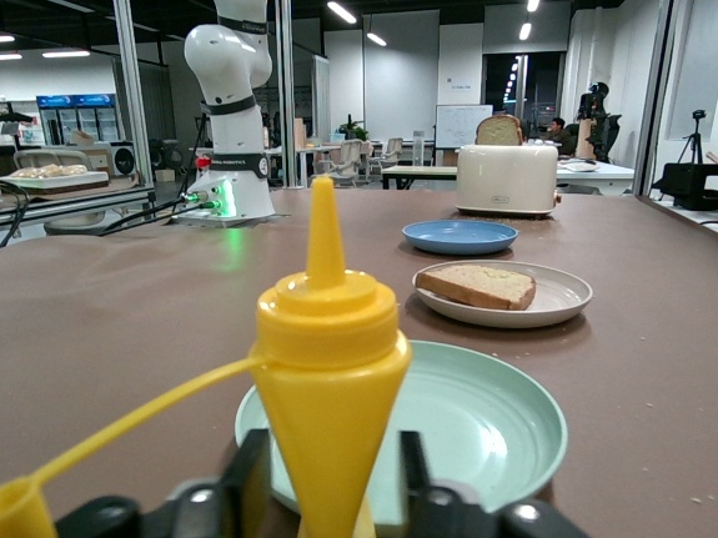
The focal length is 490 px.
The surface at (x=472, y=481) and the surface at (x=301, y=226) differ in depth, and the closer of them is the surface at (x=472, y=481).
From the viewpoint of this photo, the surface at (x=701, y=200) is 53.8 inches away.
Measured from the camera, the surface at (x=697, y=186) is 54.2 inches away.
